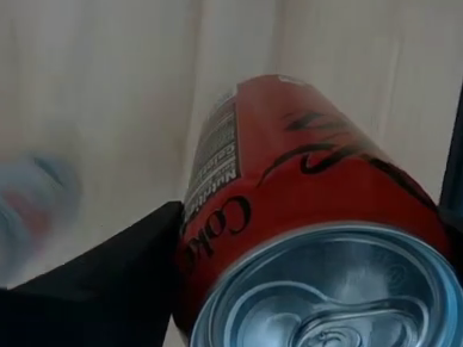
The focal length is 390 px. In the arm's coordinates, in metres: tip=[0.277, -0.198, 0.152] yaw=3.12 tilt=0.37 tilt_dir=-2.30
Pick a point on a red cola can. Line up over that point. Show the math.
Red cola can: at (309, 215)
Going straight down, the gripper lands at: (312, 226)
Offset right in the picture ≈ -0.013 m
Offset up in the picture ≈ 0.011 m
Picture right, in the arm's axes = (cos(yaw), sin(yaw)) = (cos(3.12), sin(3.12)) = (-1.000, 0.022)
Picture up, in the arm's axes = (-sin(yaw), cos(yaw)) = (-0.022, -1.000)
Move = offset right * picture right + offset up * picture up = -0.013 * (-1.000, 0.022) + 0.011 * (-0.022, -1.000) = (0.013, -0.011) m
Goal = tip + move = (0.277, -0.198) + (0.013, -0.011) = (0.290, -0.209) m
Distance to move = sqrt(0.013^2 + (-0.011)^2) = 0.017 m
Already lined up (within 0.02 m)? 0.017 < 0.02, so yes
